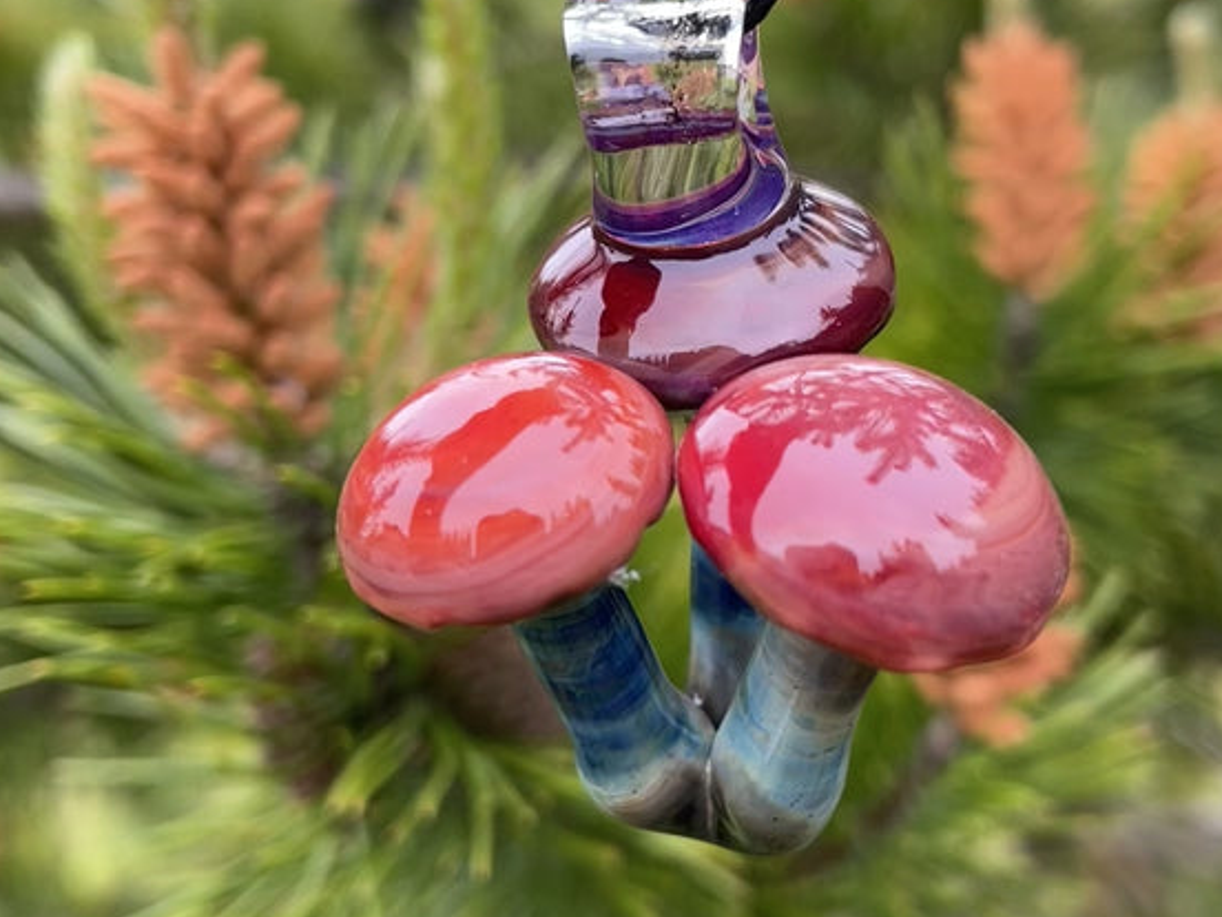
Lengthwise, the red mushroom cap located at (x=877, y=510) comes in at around 2.0 cm.
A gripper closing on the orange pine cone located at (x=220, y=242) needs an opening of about 1.4 cm.
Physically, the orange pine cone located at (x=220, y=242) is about 2.6 cm in length.
